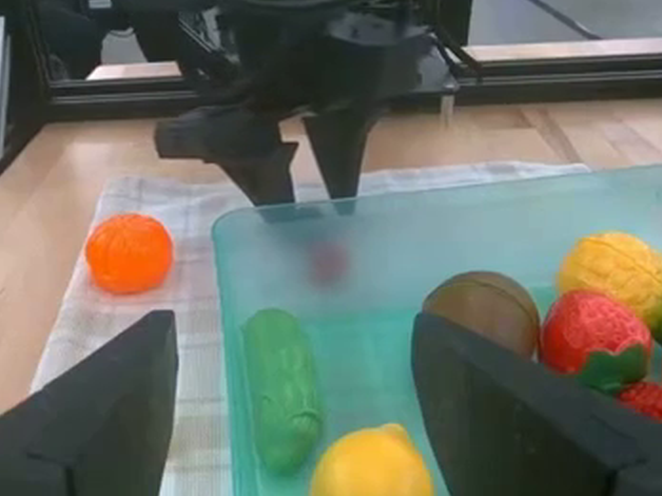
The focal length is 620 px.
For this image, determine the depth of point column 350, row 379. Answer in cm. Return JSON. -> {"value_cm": 30.9}
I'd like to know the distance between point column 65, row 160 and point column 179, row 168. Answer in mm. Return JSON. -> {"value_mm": 114}
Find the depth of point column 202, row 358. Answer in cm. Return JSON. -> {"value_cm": 32.0}
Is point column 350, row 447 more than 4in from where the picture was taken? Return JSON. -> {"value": true}
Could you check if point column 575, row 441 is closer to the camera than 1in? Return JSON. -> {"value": false}
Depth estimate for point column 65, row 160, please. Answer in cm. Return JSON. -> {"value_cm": 53.2}
